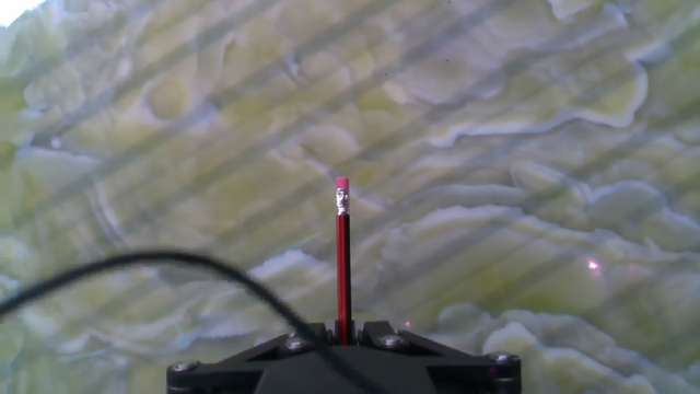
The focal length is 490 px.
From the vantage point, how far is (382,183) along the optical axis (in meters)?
0.31

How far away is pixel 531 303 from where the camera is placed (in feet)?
1.01

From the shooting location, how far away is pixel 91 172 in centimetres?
32.0

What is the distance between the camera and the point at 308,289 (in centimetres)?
31.4

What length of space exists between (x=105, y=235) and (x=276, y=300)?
0.12 m

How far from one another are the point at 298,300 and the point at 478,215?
126mm

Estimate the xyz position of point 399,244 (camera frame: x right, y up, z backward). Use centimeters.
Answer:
(2.9, -3.3, -31.3)

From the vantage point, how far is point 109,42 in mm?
321

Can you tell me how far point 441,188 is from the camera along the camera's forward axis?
312 millimetres

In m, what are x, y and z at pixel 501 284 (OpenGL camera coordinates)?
(0.093, -0.057, -0.310)

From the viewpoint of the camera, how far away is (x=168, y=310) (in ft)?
1.04

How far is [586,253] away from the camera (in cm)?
30.8

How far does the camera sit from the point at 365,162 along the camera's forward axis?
314 mm

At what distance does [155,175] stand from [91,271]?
0.244 feet

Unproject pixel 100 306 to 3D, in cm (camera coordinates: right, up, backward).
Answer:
(-16.2, -7.3, -31.9)

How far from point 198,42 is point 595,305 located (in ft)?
0.99

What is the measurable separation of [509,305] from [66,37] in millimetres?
332

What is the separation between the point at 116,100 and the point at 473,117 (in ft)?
0.75
